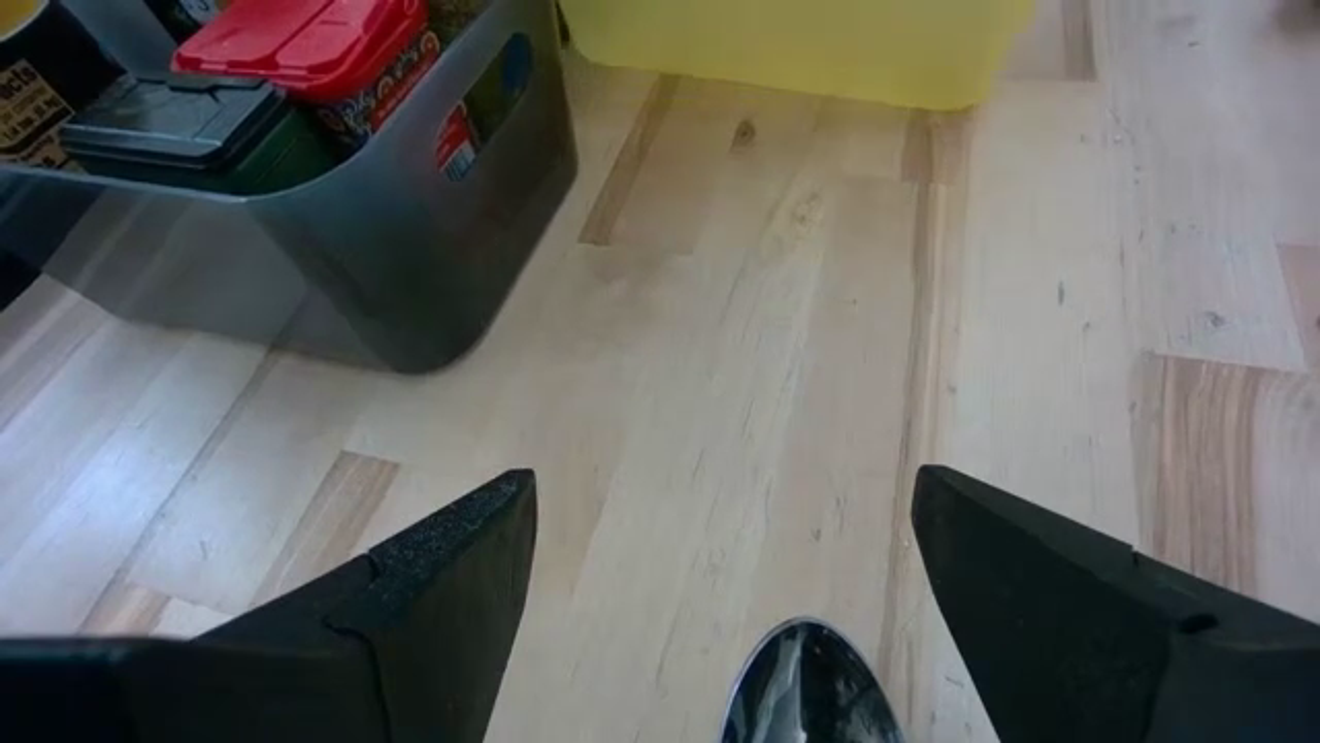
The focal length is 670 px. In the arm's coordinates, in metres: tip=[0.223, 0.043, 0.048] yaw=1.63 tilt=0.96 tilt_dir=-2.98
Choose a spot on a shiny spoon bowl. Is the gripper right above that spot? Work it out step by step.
Shiny spoon bowl: pixel (811, 684)
Where the gripper would land: (747, 606)
Gap right in the image ≈ 0.012 m
Gap up in the image ≈ -0.022 m
Image right, in the arm's axes = (cos(yaw), sin(yaw)) = (cos(1.63), sin(1.63)) = (-0.059, 0.998)
Image up, in the arm's axes = (-sin(yaw), cos(yaw)) = (-0.998, -0.059)
Move = gap right × image right + gap up × image up = 0.012 × (-0.059, 0.998) + (-0.022) × (-0.998, -0.059) = (0.021, 0.013) m
Target = tip + move = (0.223, 0.043) + (0.021, 0.013) = (0.244, 0.056) m
Distance to move = √(0.021² + 0.013²) = 0.025 m
Lined up (within 0.02 m)? 0.025 ≥ 0.02, so no
